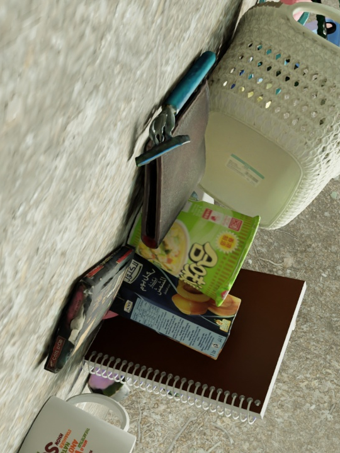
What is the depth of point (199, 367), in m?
0.767
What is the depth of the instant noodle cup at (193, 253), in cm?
57.2
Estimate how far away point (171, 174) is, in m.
0.474
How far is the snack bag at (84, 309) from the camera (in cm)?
47.5
